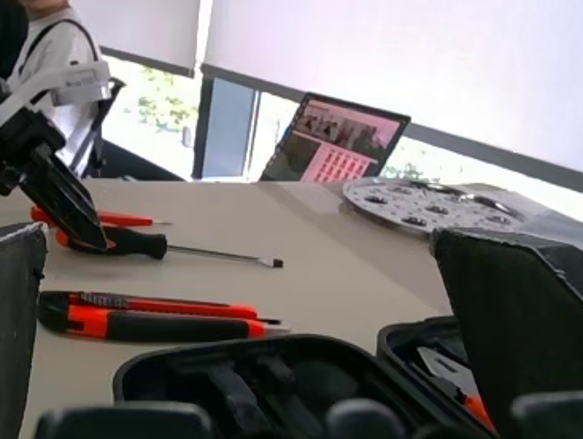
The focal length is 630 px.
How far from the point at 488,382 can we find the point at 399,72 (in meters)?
1.129

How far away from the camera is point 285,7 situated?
4.581ft

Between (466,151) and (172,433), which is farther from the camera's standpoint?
(466,151)

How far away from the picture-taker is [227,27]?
155.6 cm

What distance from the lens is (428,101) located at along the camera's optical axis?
1127mm

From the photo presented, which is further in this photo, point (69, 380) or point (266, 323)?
point (266, 323)

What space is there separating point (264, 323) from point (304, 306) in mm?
53

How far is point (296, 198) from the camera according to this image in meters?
0.711

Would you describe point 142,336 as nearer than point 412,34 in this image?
Yes

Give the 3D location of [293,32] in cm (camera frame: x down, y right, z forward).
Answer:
(-40.6, 0.1, 138.2)

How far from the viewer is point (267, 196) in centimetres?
69.9

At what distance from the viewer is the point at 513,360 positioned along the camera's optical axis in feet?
0.275

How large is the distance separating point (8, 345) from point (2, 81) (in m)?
0.370

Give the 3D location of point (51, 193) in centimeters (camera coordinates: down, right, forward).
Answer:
(-1.8, -16.2, 40.8)

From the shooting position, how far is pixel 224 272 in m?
0.476

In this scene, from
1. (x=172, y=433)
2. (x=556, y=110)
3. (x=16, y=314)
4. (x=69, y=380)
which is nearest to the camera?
(x=172, y=433)

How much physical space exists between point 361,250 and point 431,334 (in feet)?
0.653

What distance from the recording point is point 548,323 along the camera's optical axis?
0.249 ft

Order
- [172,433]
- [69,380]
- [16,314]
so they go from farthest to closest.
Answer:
[69,380] → [16,314] → [172,433]

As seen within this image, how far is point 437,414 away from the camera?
0.992 feet

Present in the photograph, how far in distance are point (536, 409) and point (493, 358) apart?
3.6 centimetres

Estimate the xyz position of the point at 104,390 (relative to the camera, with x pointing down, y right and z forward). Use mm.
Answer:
(88, -97, 314)

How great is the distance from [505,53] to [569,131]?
0.160 metres
